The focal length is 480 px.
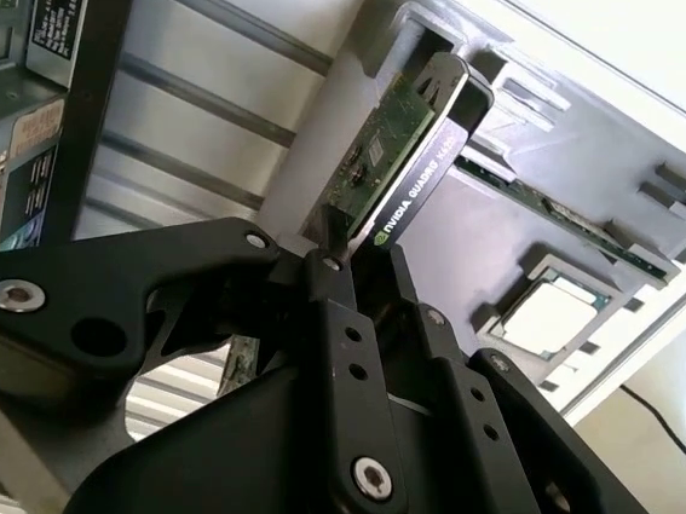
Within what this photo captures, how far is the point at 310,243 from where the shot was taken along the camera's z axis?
0.445 feet

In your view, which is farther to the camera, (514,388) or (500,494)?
(514,388)

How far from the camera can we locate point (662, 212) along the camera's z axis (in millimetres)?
253

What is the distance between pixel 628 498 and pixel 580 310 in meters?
0.201

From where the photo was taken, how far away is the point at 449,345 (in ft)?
0.369

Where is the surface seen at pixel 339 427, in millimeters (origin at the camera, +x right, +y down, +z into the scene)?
(0, 24, 66)

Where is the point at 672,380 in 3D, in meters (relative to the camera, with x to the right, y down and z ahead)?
(1.083, 0.406, 1.569)

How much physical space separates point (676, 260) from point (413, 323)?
238mm

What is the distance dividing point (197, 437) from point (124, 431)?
1.2cm

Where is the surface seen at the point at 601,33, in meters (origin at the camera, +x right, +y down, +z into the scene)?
(0.115, -0.100, 0.214)

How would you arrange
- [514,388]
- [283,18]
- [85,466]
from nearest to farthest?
[85,466] < [514,388] < [283,18]

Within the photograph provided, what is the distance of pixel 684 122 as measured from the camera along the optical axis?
23.5 centimetres

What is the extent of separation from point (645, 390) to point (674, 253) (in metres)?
1.615

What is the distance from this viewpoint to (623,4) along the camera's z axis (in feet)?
0.684

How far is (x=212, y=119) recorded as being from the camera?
0.231m

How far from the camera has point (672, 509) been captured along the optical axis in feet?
6.388

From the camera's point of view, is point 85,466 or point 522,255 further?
point 522,255

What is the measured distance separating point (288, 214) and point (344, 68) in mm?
78

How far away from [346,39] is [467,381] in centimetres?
17.0

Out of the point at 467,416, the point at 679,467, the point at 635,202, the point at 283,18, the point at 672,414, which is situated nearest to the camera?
the point at 467,416

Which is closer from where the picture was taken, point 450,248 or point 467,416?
point 467,416

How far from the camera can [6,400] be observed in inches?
2.38

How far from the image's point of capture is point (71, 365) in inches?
2.34
